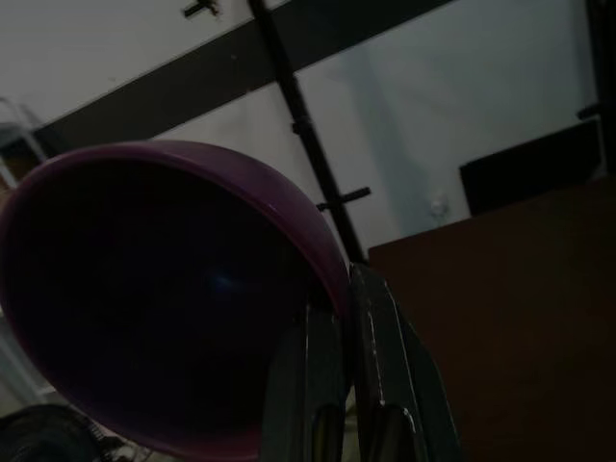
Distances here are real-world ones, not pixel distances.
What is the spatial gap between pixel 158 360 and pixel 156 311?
1.8 cm

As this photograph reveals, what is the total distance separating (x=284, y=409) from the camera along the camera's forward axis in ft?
0.221

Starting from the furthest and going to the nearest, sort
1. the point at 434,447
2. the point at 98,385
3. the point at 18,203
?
the point at 98,385
the point at 18,203
the point at 434,447

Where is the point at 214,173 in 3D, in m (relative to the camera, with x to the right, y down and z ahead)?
(-0.019, -0.011, 0.077)

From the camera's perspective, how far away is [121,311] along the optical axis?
0.139 meters

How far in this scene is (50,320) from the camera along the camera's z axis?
11.5 centimetres

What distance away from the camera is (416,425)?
0.064 m

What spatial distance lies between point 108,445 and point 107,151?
39.82 inches

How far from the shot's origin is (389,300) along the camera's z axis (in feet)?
0.288

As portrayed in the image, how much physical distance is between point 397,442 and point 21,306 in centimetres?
10.3

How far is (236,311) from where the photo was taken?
150 mm

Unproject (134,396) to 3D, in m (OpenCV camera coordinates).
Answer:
(-0.056, 0.051, 0.123)

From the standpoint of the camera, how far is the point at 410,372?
0.072m

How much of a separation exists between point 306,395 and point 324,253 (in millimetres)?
30

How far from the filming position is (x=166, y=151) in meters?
0.078

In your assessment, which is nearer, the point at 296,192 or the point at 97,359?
the point at 296,192

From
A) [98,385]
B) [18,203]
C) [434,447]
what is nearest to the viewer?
[434,447]

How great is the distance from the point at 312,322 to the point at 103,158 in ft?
0.177

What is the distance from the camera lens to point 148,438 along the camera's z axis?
113 mm

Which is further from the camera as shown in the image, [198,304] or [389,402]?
[198,304]

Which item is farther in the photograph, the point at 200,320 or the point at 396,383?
the point at 200,320

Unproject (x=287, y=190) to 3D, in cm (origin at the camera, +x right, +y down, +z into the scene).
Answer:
(-0.6, -0.9, 9.0)

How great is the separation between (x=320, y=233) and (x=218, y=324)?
0.252 ft
